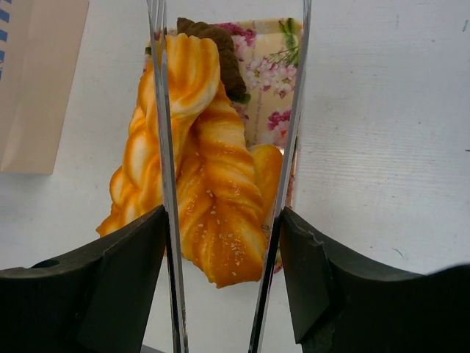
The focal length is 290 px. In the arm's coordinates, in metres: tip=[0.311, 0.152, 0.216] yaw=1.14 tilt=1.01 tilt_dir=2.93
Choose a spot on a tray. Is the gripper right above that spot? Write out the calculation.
Tray: pixel (266, 43)
Spot straight below the gripper: (286, 208)
Error right in the image: about -0.019 m
Error up in the image: about 0.199 m
Image right, in the arm's axes = (cos(yaw), sin(yaw)) = (cos(1.14), sin(1.14)) = (0.418, 0.909)
Image up, in the arm's axes = (-sin(yaw), cos(yaw)) = (-0.909, 0.418)
Move = error right * image right + error up * image up = -0.019 * (0.418, 0.909) + 0.199 * (-0.909, 0.418) = (-0.189, 0.066) m
Goal = tip + move = (0.311, 0.152) + (-0.189, 0.066) = (0.122, 0.218) m
Length of the move = sqrt((-0.189)^2 + 0.066^2) = 0.200 m
Lined up (within 0.02 m)? 0.200 >= 0.02, so no
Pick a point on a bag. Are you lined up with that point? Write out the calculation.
Bag: pixel (41, 31)
Spot straight below the gripper: (286, 208)
Error right in the image: about -0.314 m
Error up in the image: about 0.234 m
Image right, in the arm's axes = (cos(yaw), sin(yaw)) = (cos(1.14), sin(1.14)) = (0.418, 0.909)
Image up, in the arm's axes = (-sin(yaw), cos(yaw)) = (-0.909, 0.418)
Move = error right * image right + error up * image up = -0.314 * (0.418, 0.909) + 0.234 * (-0.909, 0.418) = (-0.344, -0.188) m
Goal = tip + move = (0.311, 0.152) + (-0.344, -0.188) = (-0.033, -0.036) m
Length of the move = sqrt((-0.344)^2 + (-0.188)^2) = 0.392 m
Lined up (within 0.02 m)? 0.392 >= 0.02, so no
